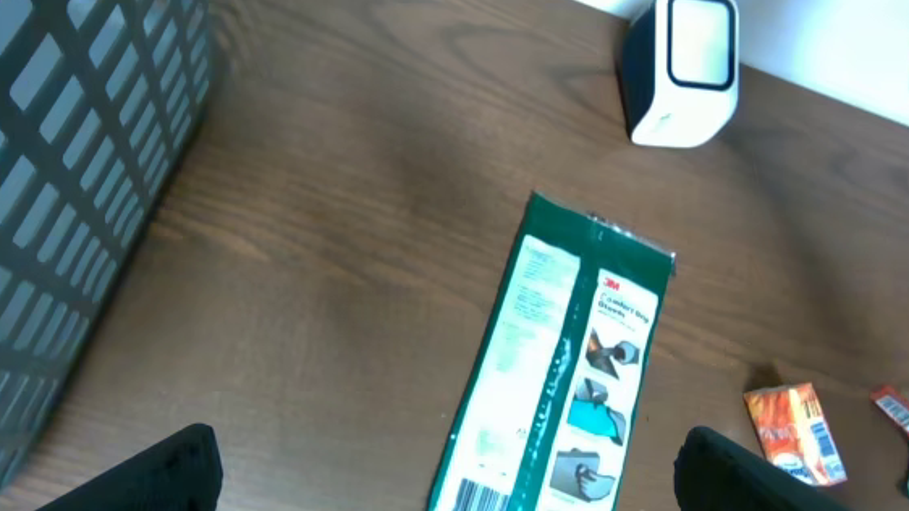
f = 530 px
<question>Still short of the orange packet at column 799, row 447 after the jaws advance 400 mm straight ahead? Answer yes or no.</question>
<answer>no</answer>
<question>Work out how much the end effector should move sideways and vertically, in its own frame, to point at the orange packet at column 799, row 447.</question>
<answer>right 273 mm, down 227 mm</answer>
